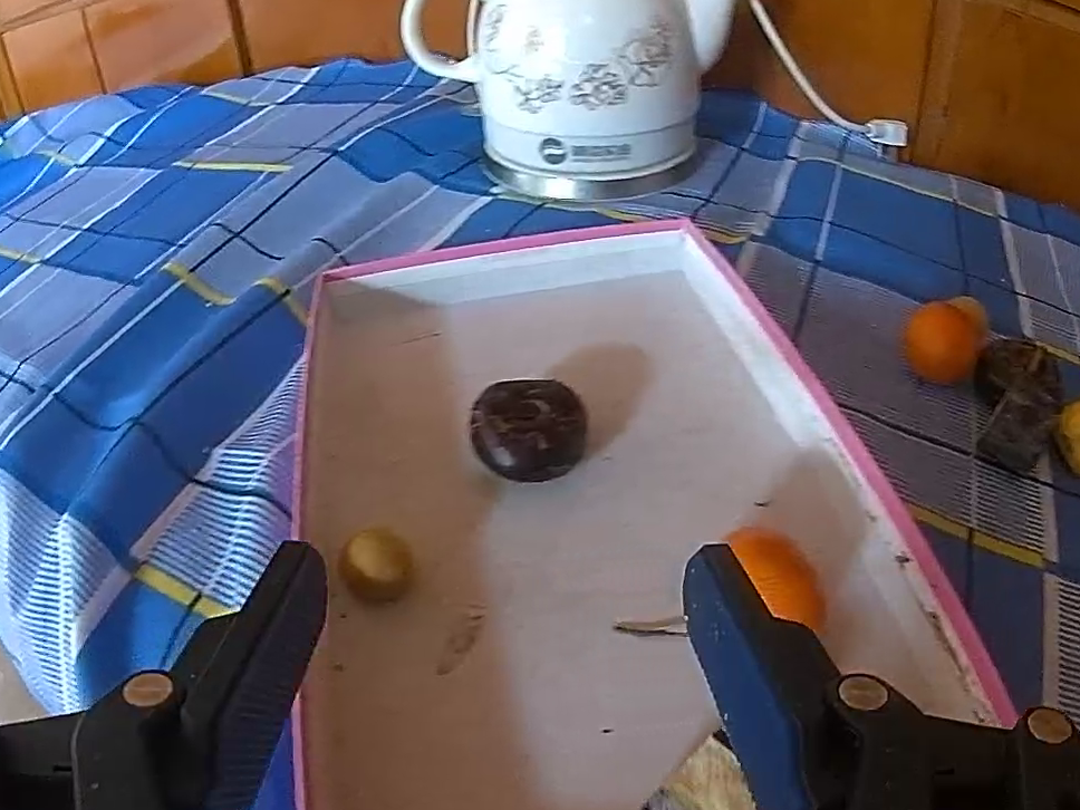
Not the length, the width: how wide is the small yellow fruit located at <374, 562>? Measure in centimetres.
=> 2.4 cm
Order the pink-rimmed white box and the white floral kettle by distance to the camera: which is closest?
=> the pink-rimmed white box
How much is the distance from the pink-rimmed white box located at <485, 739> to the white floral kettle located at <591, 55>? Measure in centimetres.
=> 34.9 cm
